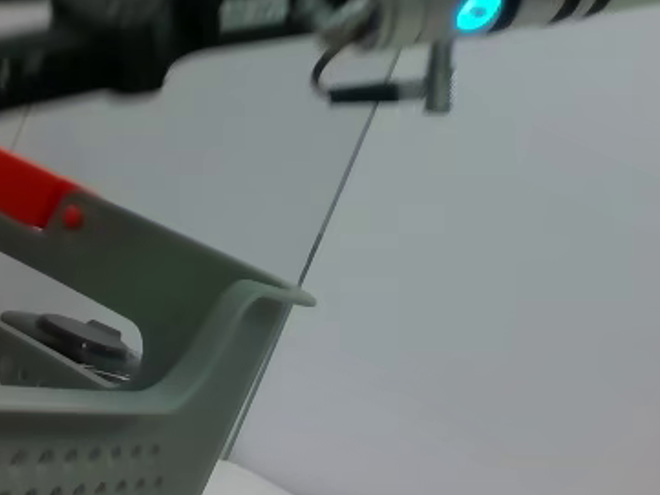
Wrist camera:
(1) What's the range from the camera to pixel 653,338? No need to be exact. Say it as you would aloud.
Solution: eighty-three centimetres
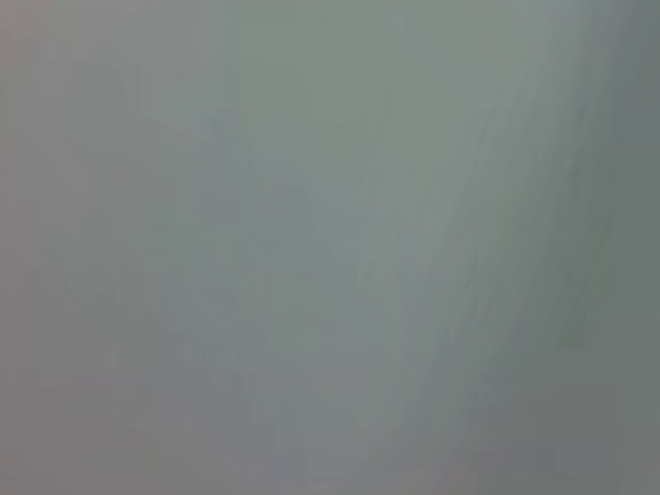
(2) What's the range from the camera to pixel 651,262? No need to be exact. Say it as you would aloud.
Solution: forty-nine centimetres
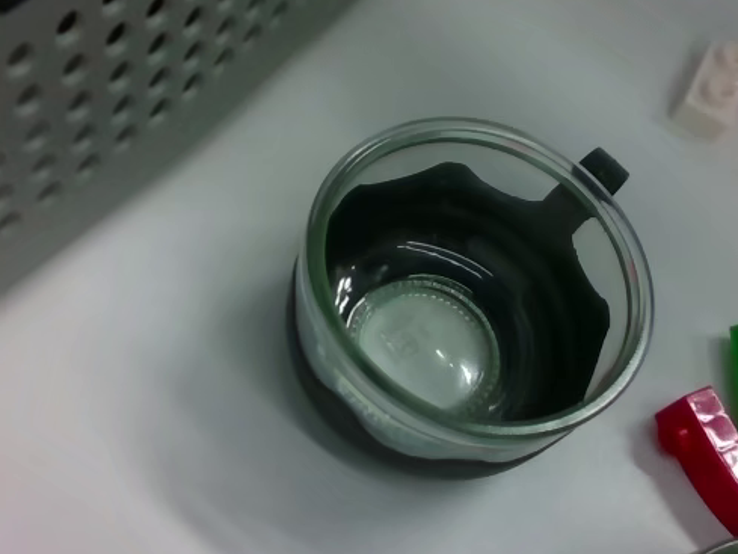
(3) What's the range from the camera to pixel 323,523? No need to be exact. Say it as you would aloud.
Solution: twenty-one centimetres
